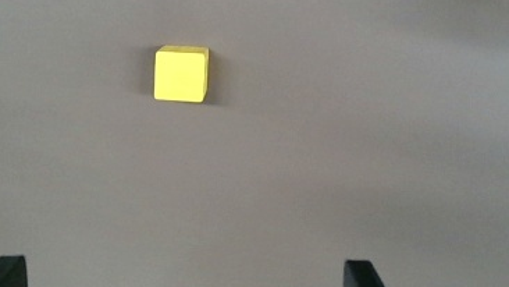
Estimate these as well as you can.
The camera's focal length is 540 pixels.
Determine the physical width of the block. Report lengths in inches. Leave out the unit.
2.1
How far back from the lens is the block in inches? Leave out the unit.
21.1
